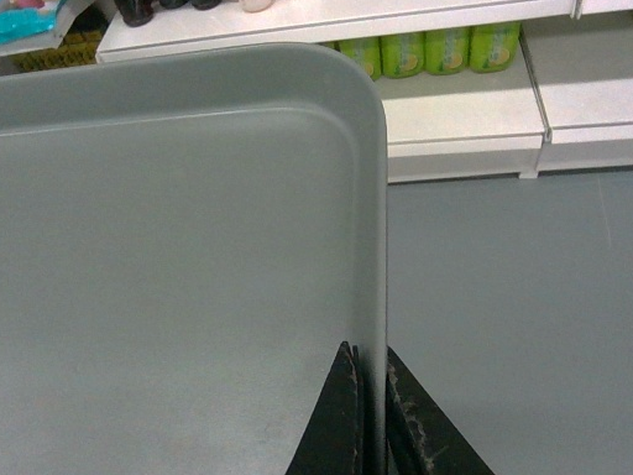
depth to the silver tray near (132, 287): 0.125 m
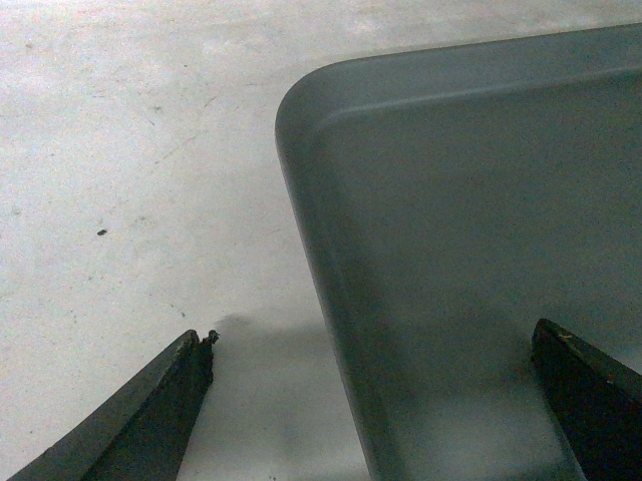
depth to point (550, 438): 0.094 m
